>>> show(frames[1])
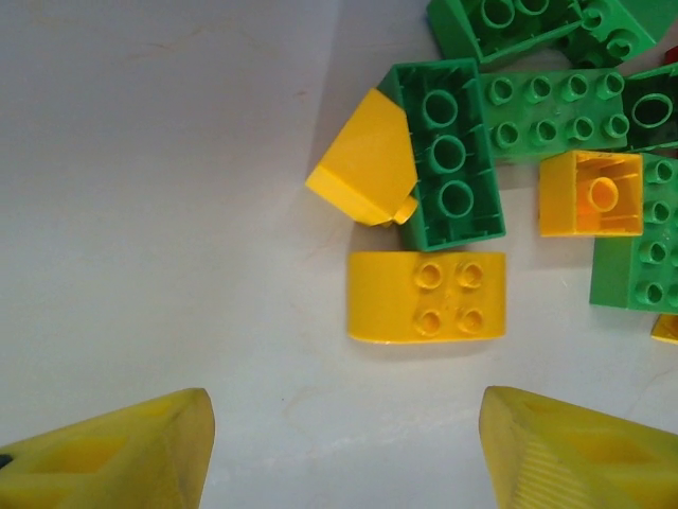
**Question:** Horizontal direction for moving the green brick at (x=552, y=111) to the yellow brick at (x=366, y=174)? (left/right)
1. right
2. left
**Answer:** 2.

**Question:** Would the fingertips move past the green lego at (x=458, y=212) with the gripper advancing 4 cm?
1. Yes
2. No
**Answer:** 2.

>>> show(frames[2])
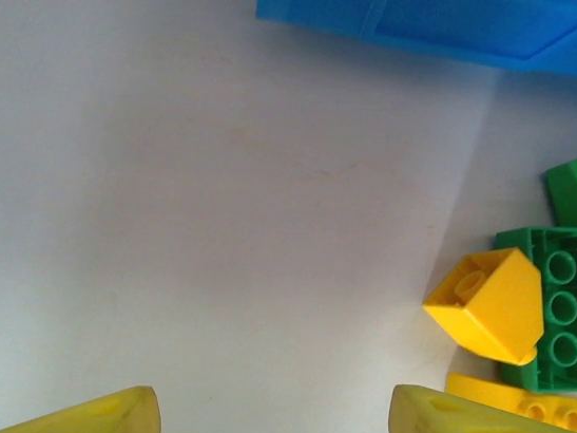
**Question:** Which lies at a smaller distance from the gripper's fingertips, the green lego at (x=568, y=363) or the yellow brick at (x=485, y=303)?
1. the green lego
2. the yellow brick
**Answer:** 2.

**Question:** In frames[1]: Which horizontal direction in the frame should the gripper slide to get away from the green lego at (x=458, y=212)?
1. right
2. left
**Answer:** 2.

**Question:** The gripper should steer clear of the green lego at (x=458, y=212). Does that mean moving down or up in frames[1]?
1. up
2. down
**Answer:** 2.

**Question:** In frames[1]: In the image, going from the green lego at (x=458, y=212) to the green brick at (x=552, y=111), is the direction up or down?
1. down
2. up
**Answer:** 2.

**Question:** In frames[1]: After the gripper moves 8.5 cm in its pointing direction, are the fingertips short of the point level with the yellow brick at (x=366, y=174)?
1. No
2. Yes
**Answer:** 1.

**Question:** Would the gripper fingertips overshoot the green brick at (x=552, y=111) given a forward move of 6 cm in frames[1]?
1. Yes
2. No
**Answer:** 2.

